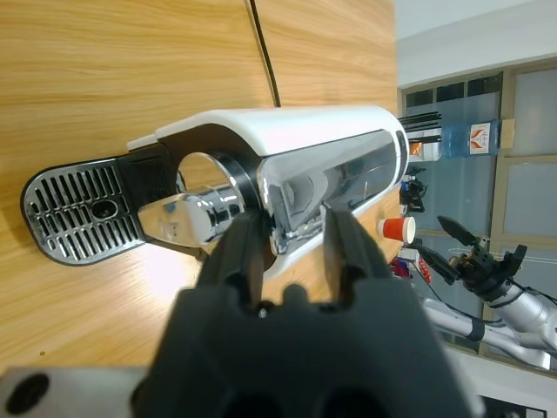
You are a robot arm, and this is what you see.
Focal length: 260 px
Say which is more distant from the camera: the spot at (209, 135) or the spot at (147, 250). Of the pair the spot at (209, 135) and the spot at (147, 250), the one farther out is the spot at (147, 250).
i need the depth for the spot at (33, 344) The spot at (33, 344) sits 21.4 centimetres from the camera.
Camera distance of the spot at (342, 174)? The camera sees the spot at (342, 174) at a depth of 16.3 centimetres.
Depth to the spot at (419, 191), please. The range from the camera to the spot at (419, 191) is 236.0 centimetres.
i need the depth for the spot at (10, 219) The depth of the spot at (10, 219) is 19.6 centimetres.
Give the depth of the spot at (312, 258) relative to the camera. From the viewpoint of this photo, the spot at (312, 258) is 53.7 centimetres away.
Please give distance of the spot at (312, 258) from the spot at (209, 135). The spot at (209, 135) lies at a distance from the spot at (312, 258) of about 42.7 centimetres.
